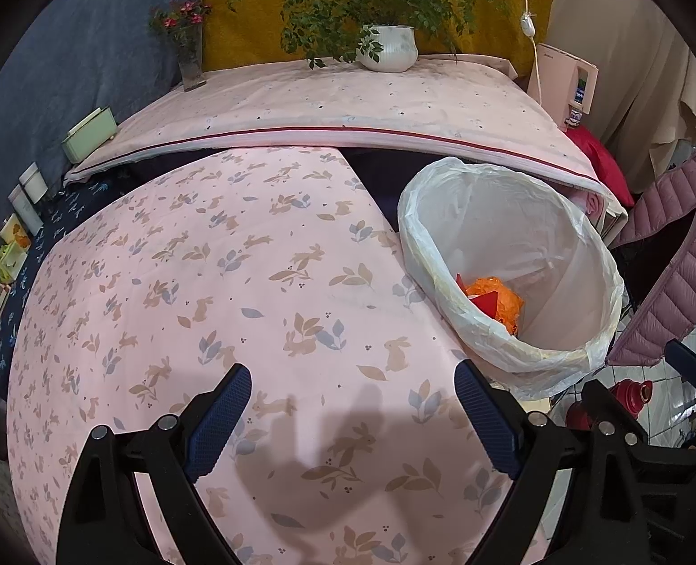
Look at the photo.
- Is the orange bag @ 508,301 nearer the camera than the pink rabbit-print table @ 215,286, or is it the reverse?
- The pink rabbit-print table.
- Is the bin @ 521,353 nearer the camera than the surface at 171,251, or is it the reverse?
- The bin @ 521,353.
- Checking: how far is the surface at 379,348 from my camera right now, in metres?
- 0.185 m.
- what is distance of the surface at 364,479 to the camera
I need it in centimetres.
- 13.5 cm.
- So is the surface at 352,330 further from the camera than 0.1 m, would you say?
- Yes.
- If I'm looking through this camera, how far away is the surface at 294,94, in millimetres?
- 444 mm.
